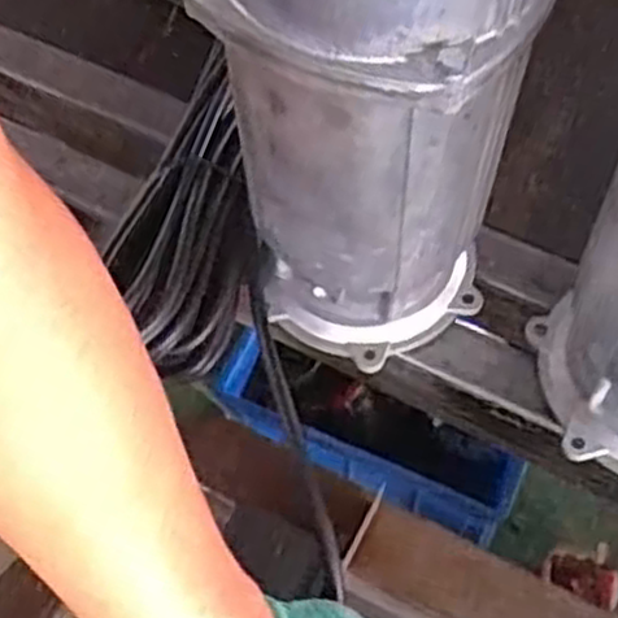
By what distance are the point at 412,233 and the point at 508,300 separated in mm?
155

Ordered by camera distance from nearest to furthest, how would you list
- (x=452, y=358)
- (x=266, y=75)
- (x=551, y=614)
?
(x=266, y=75) < (x=551, y=614) < (x=452, y=358)

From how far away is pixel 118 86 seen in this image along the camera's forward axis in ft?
2.06

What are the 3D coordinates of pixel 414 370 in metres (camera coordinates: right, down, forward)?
(0.059, 0.034, 0.537)

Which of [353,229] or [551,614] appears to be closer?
[353,229]

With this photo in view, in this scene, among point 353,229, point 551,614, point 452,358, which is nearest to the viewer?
point 353,229

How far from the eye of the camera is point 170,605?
30.9 cm

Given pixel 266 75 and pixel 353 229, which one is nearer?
pixel 266 75

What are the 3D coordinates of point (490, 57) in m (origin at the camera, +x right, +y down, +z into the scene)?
(0.062, -0.086, 0.324)

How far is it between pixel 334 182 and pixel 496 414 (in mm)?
196

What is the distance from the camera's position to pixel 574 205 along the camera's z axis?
1.882 feet

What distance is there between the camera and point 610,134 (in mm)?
574

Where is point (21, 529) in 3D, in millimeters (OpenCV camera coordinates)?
(-88, 67, 290)

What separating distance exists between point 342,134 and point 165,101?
287mm

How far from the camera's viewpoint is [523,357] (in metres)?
0.54

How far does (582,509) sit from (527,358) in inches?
30.62

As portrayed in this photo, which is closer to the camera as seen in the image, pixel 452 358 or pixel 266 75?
pixel 266 75

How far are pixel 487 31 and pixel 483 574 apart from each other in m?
0.27

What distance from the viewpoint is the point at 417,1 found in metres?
0.30

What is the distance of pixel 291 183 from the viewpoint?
0.41 meters

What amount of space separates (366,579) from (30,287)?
0.28m

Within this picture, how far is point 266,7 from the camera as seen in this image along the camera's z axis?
0.32 metres

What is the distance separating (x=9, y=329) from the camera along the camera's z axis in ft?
0.81
